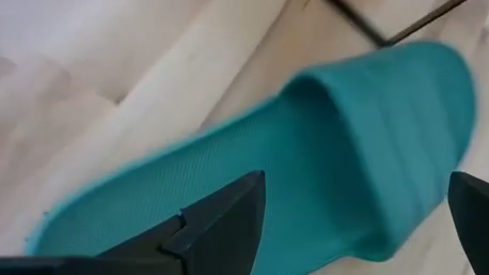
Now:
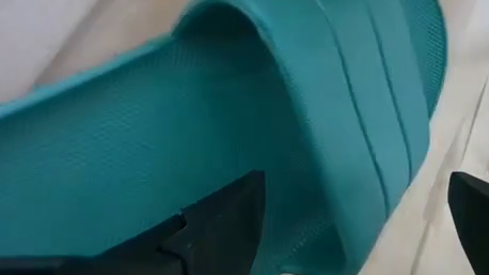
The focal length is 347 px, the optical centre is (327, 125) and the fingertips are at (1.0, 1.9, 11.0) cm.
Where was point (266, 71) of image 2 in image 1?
[337, 117]
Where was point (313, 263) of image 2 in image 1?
[364, 248]
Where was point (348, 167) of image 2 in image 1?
[389, 177]
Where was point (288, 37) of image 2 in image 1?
[350, 95]
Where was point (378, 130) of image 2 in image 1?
[412, 157]
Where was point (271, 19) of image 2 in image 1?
[341, 85]
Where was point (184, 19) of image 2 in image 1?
[288, 86]
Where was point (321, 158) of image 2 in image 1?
[369, 175]
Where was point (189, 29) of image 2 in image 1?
[291, 91]
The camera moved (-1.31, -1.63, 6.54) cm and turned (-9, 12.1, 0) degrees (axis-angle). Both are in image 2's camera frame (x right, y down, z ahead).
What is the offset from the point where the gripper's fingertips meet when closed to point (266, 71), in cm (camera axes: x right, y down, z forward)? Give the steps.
Same point in image 1: (337, 117)
Lens distortion: small, but the parallax is too slight for a reliable depth
Depth ≈ 14.3 cm
Right of the camera = (x − centre x) × depth / focal length = (266 − 327) × 14.3 / 347 = -2.5 cm
Down from the camera = (y − centre y) × depth / focal length = (71 − 125) × 14.3 / 347 = -2.2 cm
From the fingertips = (right, down, depth) − fingertips = (-2.5, -2.2, 14.3) − (1.0, 1.9, 11.0) = (-3.5, -4.1, 3.3) cm
Between the fingers? no
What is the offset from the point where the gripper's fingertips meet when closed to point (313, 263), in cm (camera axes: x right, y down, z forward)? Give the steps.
Same point in image 1: (364, 248)
Lens distortion: small
Corrected for the turn = (364, 248) rotated by (9, -12.1, 0) degrees = (290, 189)
Shift in y = 189 − 263 = -74 px
Pixels from centre = 189 − 125 = 64 px
Depth = (focal length × move down − pixels from centre × move ahead) / shift = (347 × (-1.63) − 64 × 6.54) / (-74) = (-565.61 − 418.56) / (-74) = -984.17 / (-74) = 13.3 cm
Right of the camera = (x − centre x) × depth / focal length = (313 − 327) × 13.3 / 347 = -0.5 cm
Down from the camera = (y − centre y) × depth / focal length = (263 − 125) × 13.3 / 347 = 5.3 cm
From the fingertips = (right, down, depth) − fingertips = (-0.5, 5.3, 13.3) − (1.0, 1.9, 11.0) = (-1.5, 3.4, 2.3) cm
Between the fingers? no
